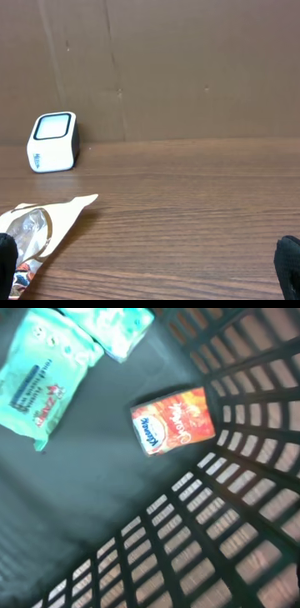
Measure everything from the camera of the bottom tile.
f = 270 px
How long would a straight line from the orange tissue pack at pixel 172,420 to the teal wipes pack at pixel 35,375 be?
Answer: around 13.7 cm
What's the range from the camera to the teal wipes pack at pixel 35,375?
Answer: around 25.2 cm
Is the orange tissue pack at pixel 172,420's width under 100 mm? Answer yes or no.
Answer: yes
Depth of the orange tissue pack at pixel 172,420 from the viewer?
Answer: around 26.6 cm
